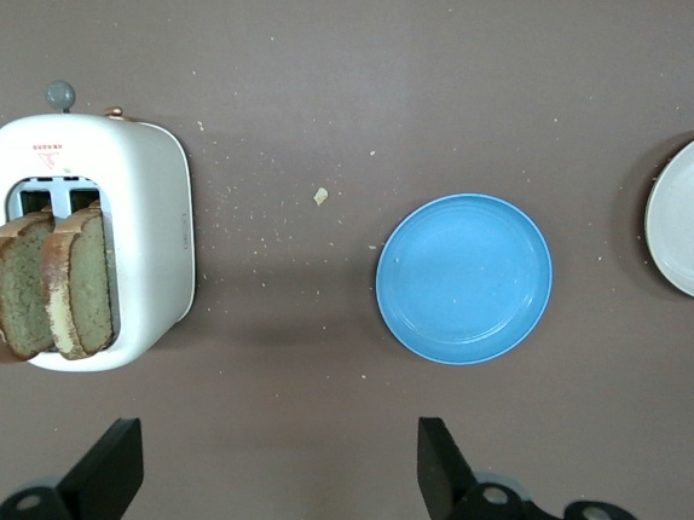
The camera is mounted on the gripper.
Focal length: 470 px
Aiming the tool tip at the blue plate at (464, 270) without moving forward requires 18.8 cm right and 0.6 cm up.
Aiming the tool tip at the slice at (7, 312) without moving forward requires 20.6 cm left and 0.3 cm up.
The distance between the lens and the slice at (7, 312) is 33.1 cm.
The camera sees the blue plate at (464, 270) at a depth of 54.2 cm.
